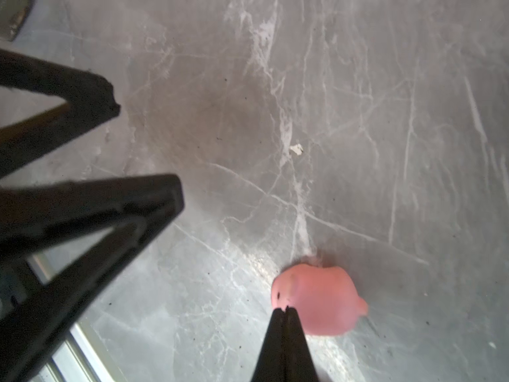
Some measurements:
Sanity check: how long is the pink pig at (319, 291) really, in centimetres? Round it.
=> ~5 centimetres
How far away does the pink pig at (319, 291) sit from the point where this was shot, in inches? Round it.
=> ~4 inches
